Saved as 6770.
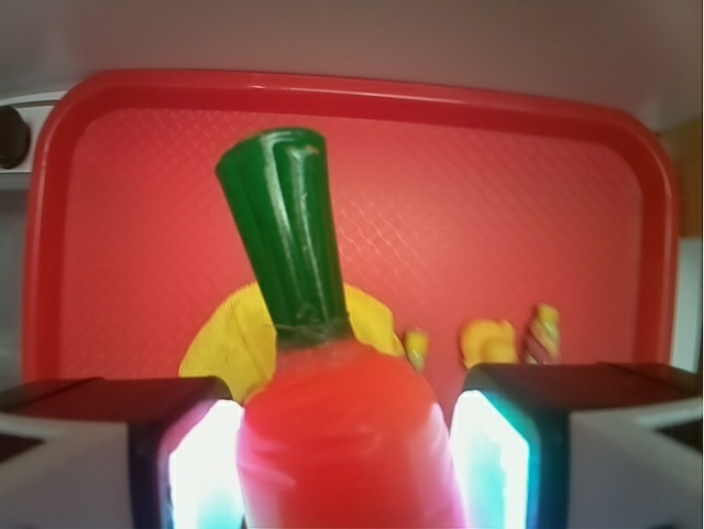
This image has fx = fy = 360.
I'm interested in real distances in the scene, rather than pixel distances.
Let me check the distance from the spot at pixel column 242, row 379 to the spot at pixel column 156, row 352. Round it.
6 centimeters.
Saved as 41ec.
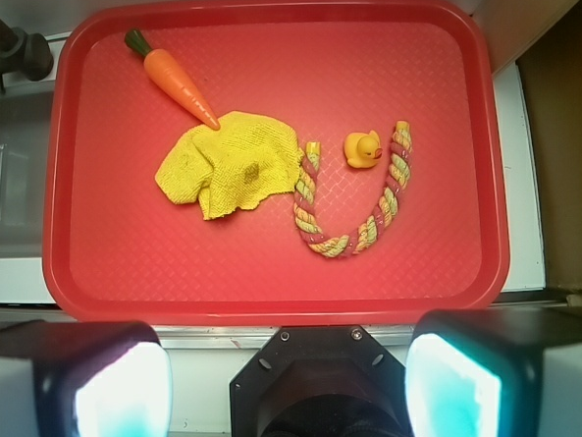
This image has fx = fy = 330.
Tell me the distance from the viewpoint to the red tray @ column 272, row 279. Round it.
28 centimeters.
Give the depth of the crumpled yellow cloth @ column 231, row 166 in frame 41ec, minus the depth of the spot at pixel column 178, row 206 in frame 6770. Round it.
5 centimeters.
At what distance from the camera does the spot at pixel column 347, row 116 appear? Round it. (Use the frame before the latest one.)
22 centimeters.
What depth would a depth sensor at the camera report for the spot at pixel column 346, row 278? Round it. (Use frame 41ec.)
28 centimeters.
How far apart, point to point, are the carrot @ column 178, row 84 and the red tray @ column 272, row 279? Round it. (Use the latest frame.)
19 centimeters.
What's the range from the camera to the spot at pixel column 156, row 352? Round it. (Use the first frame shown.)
22 centimeters.
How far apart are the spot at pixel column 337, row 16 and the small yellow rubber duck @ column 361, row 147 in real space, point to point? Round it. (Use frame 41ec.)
14 centimeters.
